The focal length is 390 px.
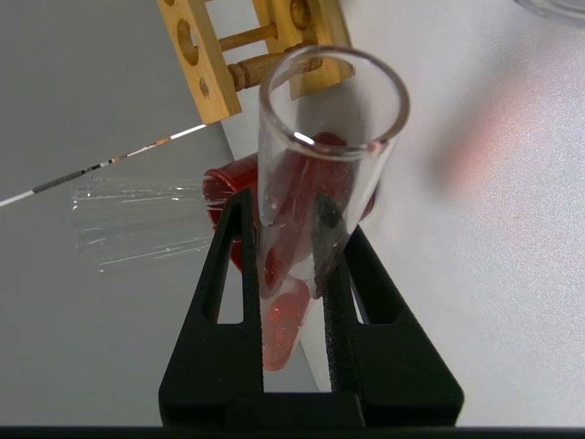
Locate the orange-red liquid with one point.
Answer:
(284,323)

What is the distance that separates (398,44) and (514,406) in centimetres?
23.1

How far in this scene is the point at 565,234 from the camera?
0.610 ft

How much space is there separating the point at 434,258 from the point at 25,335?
1.199 ft

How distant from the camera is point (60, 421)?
1.226ft

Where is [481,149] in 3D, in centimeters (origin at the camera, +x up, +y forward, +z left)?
(3.3, 19.8, -9.0)

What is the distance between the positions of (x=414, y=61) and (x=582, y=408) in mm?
201

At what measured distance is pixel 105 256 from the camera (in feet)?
1.247

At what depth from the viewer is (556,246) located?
0.192 meters

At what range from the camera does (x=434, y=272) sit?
0.262 metres

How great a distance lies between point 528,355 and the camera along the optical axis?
0.234m

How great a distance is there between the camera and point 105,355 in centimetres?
39.1

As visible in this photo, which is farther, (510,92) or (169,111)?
(169,111)

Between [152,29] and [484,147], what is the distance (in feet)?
1.093

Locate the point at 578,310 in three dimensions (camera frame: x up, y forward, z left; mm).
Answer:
(-42, 198, -133)

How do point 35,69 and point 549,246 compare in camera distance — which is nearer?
point 549,246

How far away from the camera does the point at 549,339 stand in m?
0.218

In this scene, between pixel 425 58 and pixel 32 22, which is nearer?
pixel 425 58
